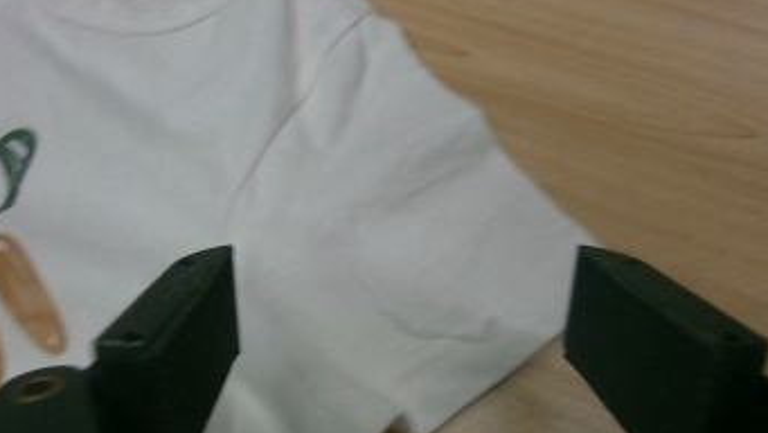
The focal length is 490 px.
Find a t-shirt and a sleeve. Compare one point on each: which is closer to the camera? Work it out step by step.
T-shirt: pixel (143, 118), depth ≈ 17.9 cm
Sleeve: pixel (404, 242), depth ≈ 14.9 cm
Compare the depths: 14.9 < 17.9
Answer: sleeve
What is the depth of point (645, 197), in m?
0.150
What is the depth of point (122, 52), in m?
0.196
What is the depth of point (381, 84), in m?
0.178
